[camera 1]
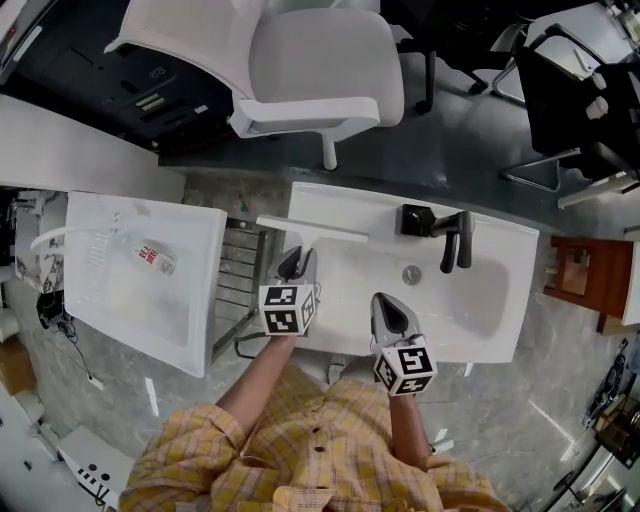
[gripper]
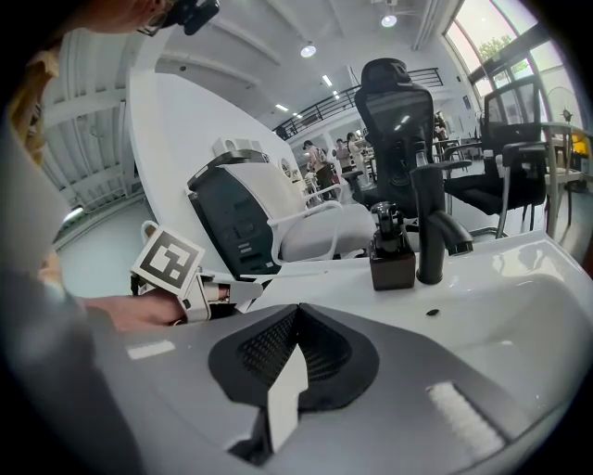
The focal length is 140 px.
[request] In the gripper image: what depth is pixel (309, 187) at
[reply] It's about 398.9 cm away.
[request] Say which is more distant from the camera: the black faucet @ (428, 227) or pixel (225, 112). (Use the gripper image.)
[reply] My answer is pixel (225, 112).
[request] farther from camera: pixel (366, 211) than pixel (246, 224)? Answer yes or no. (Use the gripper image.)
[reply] no
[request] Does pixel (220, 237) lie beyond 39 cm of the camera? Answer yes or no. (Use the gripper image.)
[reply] yes
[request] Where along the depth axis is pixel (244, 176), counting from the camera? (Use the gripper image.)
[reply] Roughly 55.9 cm from the viewpoint.
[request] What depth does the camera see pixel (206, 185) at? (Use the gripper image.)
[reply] About 81.2 cm.
